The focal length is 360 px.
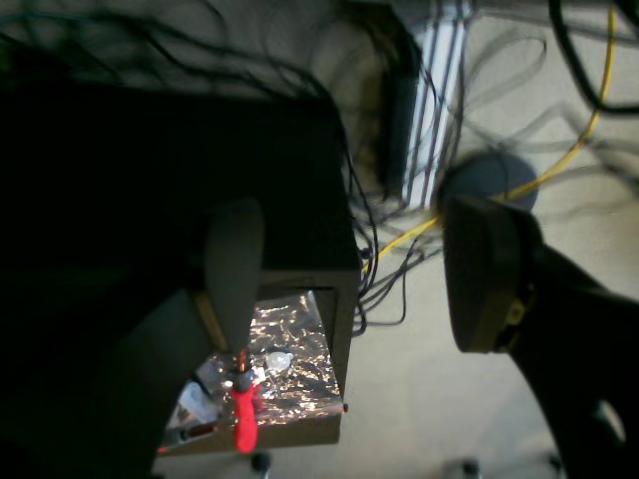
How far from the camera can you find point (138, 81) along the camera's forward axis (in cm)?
41.7

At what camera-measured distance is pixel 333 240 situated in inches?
10.75

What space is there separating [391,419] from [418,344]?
0.219 meters

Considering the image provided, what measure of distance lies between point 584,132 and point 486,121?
0.137 meters

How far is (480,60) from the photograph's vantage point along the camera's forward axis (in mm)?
409

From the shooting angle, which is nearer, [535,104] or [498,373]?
[535,104]

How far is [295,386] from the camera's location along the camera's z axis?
0.922 feet

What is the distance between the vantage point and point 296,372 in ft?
0.908

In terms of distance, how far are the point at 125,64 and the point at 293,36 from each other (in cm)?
18.1

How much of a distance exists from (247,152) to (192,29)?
164mm

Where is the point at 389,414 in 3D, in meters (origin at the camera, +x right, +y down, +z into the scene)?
(0.143, 0.360, 0.725)

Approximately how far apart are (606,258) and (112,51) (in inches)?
29.26

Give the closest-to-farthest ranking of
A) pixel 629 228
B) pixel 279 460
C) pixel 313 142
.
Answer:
pixel 313 142
pixel 629 228
pixel 279 460

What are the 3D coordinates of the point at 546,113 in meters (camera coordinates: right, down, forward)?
(0.292, -0.163, 0.434)

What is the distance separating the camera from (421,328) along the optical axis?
0.605m

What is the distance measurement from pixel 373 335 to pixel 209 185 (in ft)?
1.368

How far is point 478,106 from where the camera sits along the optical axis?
43.8cm

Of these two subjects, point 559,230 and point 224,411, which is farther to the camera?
point 559,230

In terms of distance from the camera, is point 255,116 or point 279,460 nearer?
point 255,116

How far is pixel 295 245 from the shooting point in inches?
10.50

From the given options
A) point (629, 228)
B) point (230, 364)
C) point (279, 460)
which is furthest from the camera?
point (279, 460)

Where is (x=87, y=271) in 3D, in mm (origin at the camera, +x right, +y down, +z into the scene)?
(-143, 20, 242)

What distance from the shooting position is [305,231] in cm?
27.7
